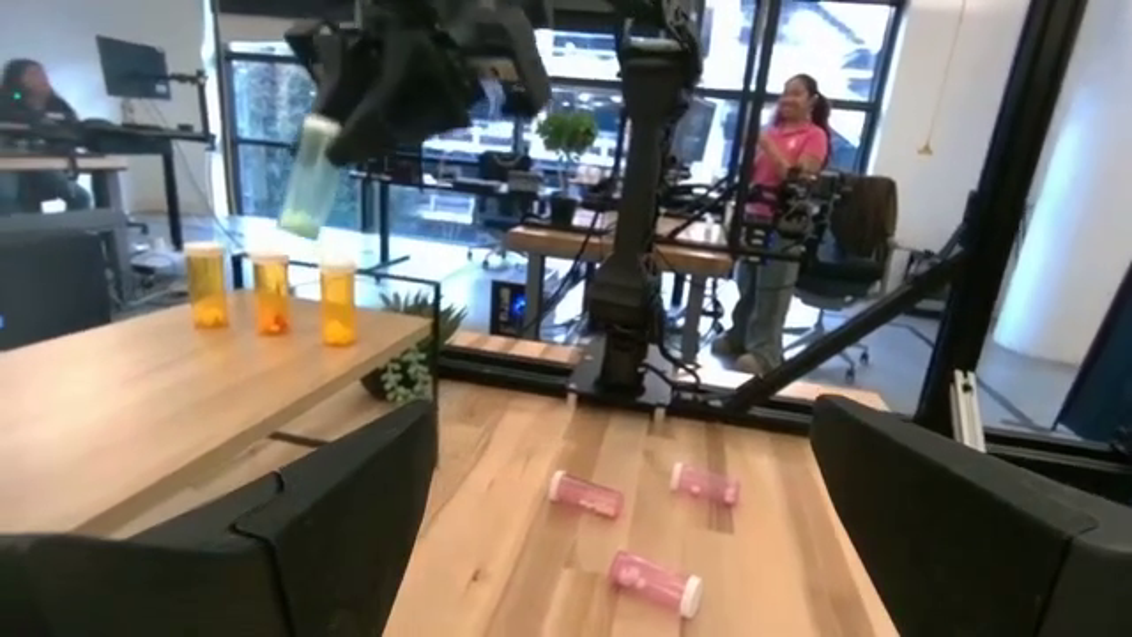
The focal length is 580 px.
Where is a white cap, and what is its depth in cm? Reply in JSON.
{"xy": [694, 590], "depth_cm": 38.6}
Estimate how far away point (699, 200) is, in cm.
263.2
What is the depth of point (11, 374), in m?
0.325
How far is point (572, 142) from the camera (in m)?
2.190
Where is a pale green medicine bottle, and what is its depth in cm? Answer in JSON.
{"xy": [312, 186], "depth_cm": 30.4}
